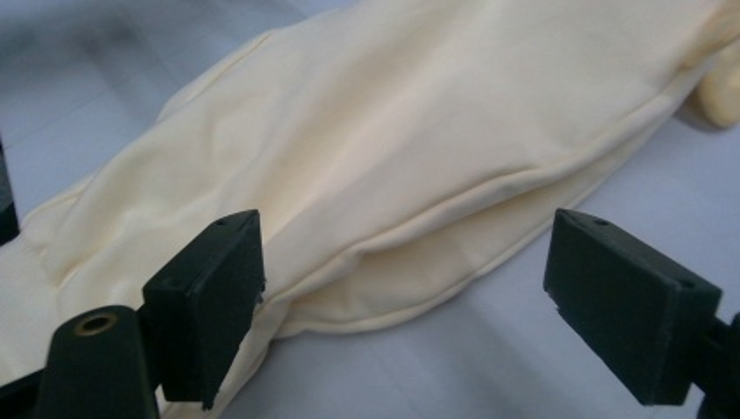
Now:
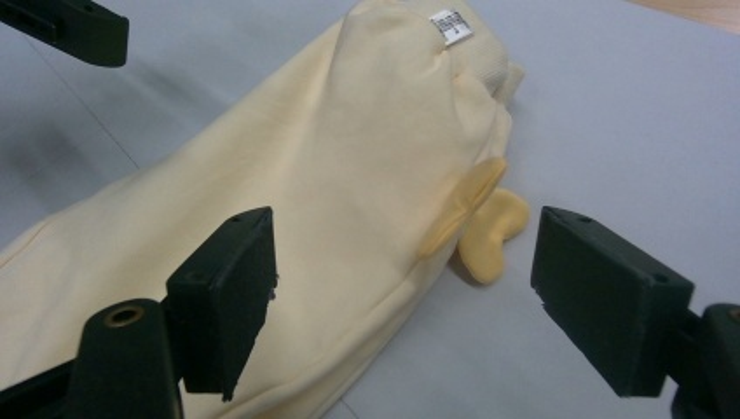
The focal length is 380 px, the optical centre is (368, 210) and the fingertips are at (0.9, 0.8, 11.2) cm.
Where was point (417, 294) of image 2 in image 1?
[666, 114]
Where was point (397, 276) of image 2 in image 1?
[650, 90]
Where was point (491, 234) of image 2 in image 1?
[731, 80]
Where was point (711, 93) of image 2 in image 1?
out of view
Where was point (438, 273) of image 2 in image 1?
[681, 103]
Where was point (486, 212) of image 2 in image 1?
[731, 54]
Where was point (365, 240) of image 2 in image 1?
[604, 64]
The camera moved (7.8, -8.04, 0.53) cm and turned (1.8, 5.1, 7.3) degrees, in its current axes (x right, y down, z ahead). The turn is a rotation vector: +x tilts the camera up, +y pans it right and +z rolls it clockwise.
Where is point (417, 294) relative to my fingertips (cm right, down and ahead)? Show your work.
In image 1: (666, 114)
Lens distortion: small
Without the rotation = (666, 114) rotated by (-1.8, -5.1, -7.3) degrees = (600, 100)
Shift in y = 100 - 294 = -194 px
Pixels from centre = 100 - 210 = -110 px
Depth = (focal length × move down - pixels from centre × move ahead) / shift = (380 × (-8.04) - (-110) × 0.53) / (-194) = (-3055.2 - (-58.3)) / (-194) = -2996.9 / (-194) = 15.4 cm
Right of the camera = (x - centre x) × depth / focal length = (417 - 368) × 15.4 / 380 = 2.0 cm
Down from the camera = (y - centre y) × depth / focal length = (294 - 210) × 15.4 / 380 = 3.4 cm
Offset = (right, down, depth) - fingertips = (2.0, 3.4, 15.4) - (0.9, 0.8, 11.2) = (1.1, 2.6, 4.2) cm
Between the fingers? no
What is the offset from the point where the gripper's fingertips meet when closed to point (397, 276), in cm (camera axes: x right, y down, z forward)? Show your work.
In image 1: (650, 90)
Lens distortion: small
Without the rotation = (650, 90) rotated by (-1.8, -5.1, -7.3) degrees = (583, 79)
Shift in y = 79 - 276 = -197 px
Pixels from centre = 79 - 210 = -131 px
Depth = (focal length × move down - pixels from centre × move ahead) / shift = (380 × (-8.04) - (-131) × 0.53) / (-197) = (-3055.2 - (-69.43)) / (-197) = -2985.77 / (-197) = 15.2 cm
Right of the camera = (x - centre x) × depth / focal length = (397 - 368) × 15.2 / 380 = 1.2 cm
Down from the camera = (y - centre y) × depth / focal length = (276 - 210) × 15.2 / 380 = 2.6 cm
Offset = (right, down, depth) - fingertips = (1.2, 2.6, 15.2) - (0.9, 0.8, 11.2) = (0.3, 1.8, 4.0) cm
Between the fingers? no
